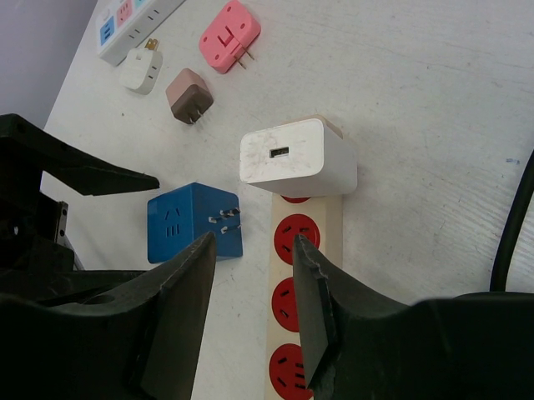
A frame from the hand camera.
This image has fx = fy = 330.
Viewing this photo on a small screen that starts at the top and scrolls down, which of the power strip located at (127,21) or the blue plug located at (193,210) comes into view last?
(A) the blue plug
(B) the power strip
A
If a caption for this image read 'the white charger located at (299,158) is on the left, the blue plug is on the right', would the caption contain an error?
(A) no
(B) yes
B
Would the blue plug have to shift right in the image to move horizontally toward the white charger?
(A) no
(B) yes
B
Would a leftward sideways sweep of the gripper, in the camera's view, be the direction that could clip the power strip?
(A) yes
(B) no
A
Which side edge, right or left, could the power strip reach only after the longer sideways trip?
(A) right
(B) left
A
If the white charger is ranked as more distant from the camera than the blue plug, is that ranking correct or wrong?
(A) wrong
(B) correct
A
